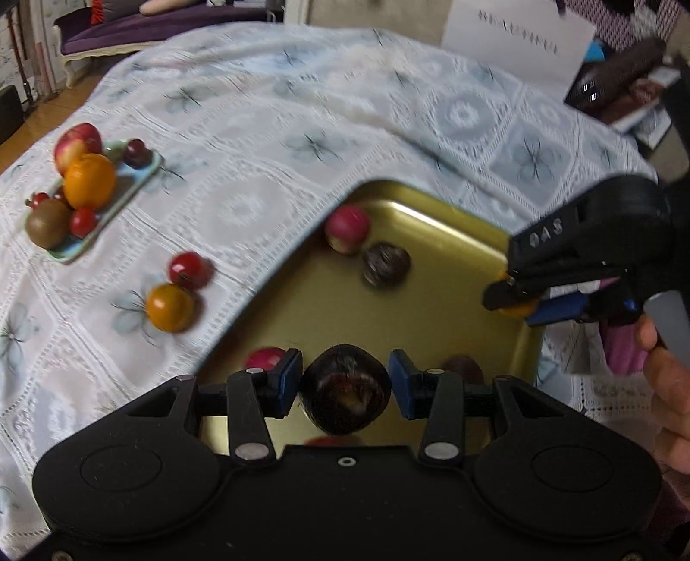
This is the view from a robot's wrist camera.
Estimate the camera's range to the spot at pixel x=257, y=194. A rough figure will do. -> The spot at pixel x=257, y=194 sits about 310 millimetres away.
Estimate the camera's range to the spot at pixel x=240, y=266. A rough figure will do. -> The spot at pixel x=240, y=266 sits about 261 millimetres away.
Estimate the camera's range to the dark round fruit at x=345, y=395. A rough figure will do. -> The dark round fruit at x=345, y=395 sits about 126 millimetres away.
Estimate the camera's range to the spot at pixel x=421, y=285. A rough figure will do. -> The spot at pixel x=421, y=285 sits about 277 millimetres away.
Estimate the camera's range to the spot at pixel x=273, y=404. A rough figure will do. -> The spot at pixel x=273, y=404 sits about 100 millimetres away.
Estimate the camera's range to the spot at pixel x=470, y=529. A rough figure will do. -> The spot at pixel x=470, y=529 sits about 38 millimetres away.
Out of the spot at pixel x=409, y=332 and the spot at pixel x=208, y=432, which is closer in? -> The closer one is the spot at pixel x=208, y=432.
distance from the dark round fruit at x=345, y=395 to the spot at pixel x=273, y=404? A rough figure will do. -> My estimate is 36 millimetres.
